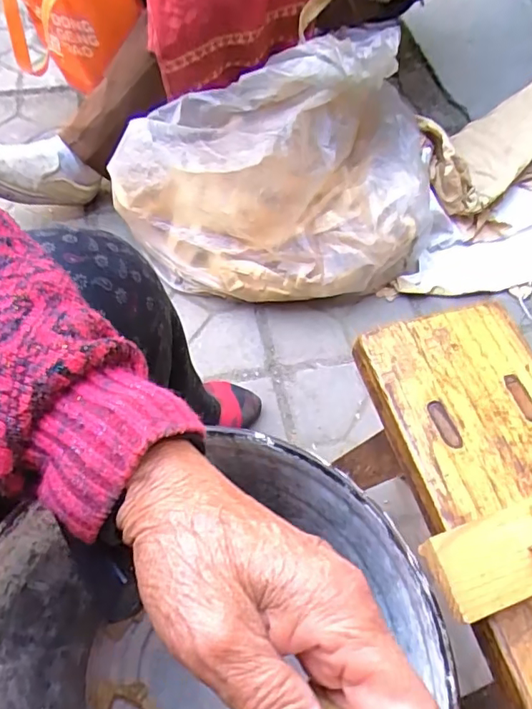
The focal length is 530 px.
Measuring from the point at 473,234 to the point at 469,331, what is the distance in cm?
64.8

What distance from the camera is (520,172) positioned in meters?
1.01

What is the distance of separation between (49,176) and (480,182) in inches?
29.44

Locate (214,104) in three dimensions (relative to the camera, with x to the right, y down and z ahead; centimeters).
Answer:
(-8.4, -41.1, 87.4)

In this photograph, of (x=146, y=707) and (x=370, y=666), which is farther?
(x=146, y=707)

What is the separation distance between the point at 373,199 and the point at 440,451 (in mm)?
644

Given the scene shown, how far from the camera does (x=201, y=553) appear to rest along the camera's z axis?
6.84 inches

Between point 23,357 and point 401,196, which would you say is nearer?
point 23,357

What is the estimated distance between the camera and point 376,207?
0.88 meters

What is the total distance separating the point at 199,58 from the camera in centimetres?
91.4

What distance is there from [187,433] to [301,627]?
87 mm

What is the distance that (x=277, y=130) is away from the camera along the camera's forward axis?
2.519 feet

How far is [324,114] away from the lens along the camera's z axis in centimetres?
83.6

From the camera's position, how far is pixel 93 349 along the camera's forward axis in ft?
0.72

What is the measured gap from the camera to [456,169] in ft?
3.03

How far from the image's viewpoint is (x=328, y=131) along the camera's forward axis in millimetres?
869

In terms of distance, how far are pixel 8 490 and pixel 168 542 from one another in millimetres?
81

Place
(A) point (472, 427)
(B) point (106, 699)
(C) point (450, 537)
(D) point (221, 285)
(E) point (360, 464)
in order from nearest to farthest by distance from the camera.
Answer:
(C) point (450, 537) < (A) point (472, 427) < (E) point (360, 464) < (B) point (106, 699) < (D) point (221, 285)

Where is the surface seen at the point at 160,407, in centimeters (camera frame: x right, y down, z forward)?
(-4.2, 2.1, 21.1)

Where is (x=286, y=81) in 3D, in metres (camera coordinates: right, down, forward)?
(0.031, -0.422, 0.820)

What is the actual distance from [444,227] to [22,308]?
85.8 cm

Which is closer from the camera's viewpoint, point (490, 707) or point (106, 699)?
point (490, 707)

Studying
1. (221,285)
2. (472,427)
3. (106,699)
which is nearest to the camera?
(472,427)
